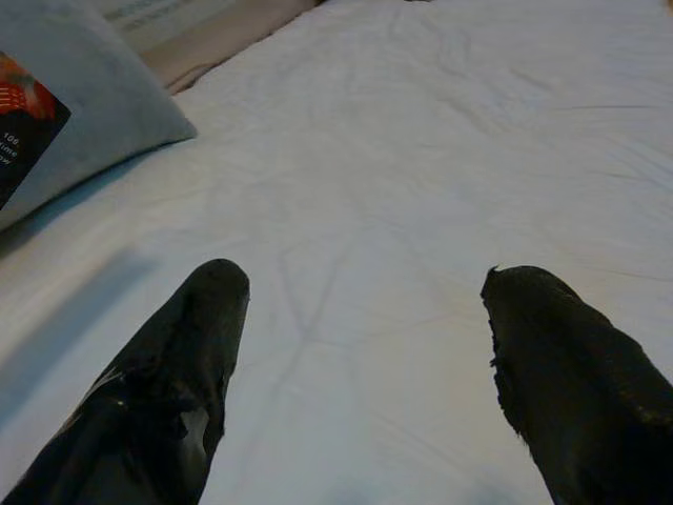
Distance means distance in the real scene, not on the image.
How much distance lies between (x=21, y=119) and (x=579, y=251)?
37.2 centimetres

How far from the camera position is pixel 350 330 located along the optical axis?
0.29 meters

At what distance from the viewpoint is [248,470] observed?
22.9cm

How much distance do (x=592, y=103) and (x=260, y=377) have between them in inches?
18.11

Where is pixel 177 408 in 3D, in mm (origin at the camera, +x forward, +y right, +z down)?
(63, -24, 24)

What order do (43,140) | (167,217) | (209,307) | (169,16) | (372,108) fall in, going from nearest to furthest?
1. (209,307)
2. (43,140)
3. (167,217)
4. (372,108)
5. (169,16)

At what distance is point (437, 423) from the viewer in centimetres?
23.3

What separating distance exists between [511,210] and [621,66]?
1.092ft

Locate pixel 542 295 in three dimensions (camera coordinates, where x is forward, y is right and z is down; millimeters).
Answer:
(83, 40, 9)

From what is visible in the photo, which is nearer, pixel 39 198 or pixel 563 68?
pixel 39 198

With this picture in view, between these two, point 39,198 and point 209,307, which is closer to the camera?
point 209,307

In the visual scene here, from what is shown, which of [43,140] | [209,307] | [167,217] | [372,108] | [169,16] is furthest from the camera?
[169,16]

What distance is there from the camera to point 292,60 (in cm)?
70.4

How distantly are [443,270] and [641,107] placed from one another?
0.33 meters

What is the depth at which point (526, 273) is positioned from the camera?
9.2 centimetres

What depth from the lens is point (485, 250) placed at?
0.33 m

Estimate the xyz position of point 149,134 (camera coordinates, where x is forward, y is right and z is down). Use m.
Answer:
(0.499, -0.220, -0.136)

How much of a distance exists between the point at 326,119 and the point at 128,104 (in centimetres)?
22.5

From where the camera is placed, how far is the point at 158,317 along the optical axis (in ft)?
0.24

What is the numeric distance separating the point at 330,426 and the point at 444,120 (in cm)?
37.2

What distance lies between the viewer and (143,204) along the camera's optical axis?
1.413 feet

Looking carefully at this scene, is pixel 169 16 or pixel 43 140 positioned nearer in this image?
pixel 43 140

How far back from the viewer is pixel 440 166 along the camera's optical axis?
0.42 meters
